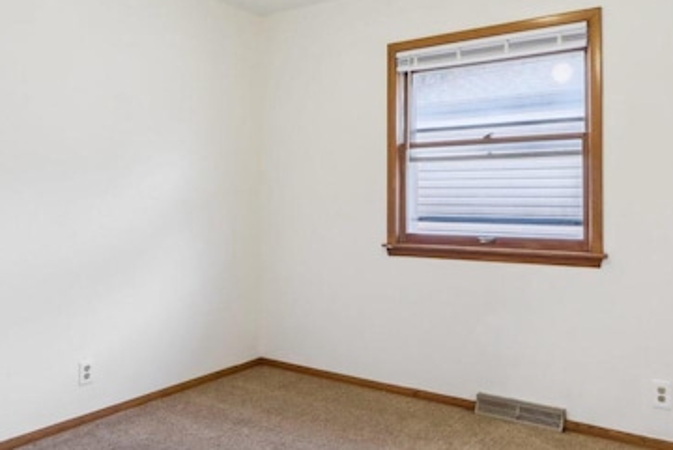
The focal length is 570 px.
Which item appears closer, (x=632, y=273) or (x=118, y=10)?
(x=632, y=273)

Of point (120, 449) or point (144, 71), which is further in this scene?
point (144, 71)

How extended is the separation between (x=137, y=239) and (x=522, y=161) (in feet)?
7.40

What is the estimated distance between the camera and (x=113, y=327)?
10.9 feet

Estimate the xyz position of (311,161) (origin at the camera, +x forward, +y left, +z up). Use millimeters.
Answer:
(3902, 165, 446)

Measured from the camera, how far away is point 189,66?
144 inches

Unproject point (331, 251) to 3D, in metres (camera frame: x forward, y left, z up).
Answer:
(3.83, 0.02, -0.16)

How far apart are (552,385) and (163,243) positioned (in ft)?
7.75

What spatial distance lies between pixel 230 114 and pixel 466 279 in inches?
76.7

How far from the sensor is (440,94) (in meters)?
3.42

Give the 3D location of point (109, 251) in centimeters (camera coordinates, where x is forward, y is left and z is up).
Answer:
(328, 125, -13)

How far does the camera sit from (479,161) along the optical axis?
327cm

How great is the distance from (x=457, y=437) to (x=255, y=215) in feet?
6.81

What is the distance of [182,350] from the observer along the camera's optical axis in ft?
12.2

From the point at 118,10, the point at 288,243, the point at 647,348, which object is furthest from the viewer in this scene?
the point at 288,243

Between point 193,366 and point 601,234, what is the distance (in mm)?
2587

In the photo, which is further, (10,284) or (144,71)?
(144,71)

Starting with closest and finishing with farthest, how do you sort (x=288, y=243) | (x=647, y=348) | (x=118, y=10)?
(x=647, y=348)
(x=118, y=10)
(x=288, y=243)

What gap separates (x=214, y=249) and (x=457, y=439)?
195 cm

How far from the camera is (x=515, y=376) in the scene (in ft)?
10.2

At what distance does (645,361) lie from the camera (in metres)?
2.71

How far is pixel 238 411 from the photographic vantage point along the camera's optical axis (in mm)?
3323

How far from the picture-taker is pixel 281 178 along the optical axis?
407 cm
